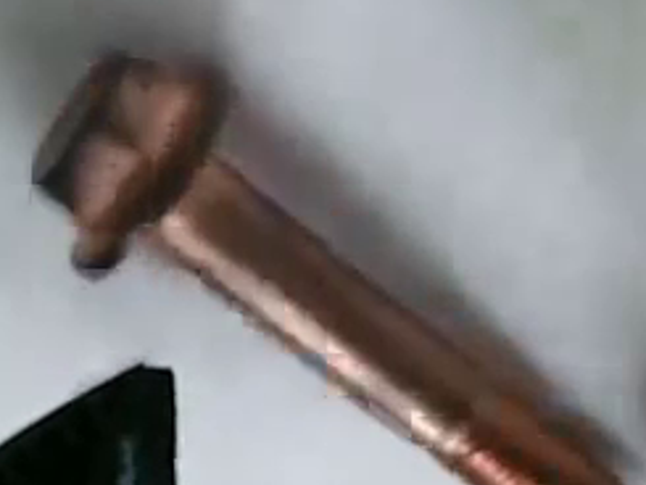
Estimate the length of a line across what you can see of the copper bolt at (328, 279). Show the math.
Physical span ~ 6.5 cm
Edge pixels: (56, 116), (610, 448)
Apparent span = sqrt((610 - 56)**2 + (448 - 116)**2) = 646 px
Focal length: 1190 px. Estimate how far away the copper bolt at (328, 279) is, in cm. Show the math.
Depth = focal length * physical span / apparent span = 1190 * 6.5 / 646 = 12.0 cm
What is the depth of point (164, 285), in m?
0.129
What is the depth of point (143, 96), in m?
0.108
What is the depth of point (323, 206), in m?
0.114
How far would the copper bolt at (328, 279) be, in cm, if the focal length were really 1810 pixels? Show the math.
Depth = focal length * physical span / apparent span = 1810 * 6.5 / 646 = 18.2 cm
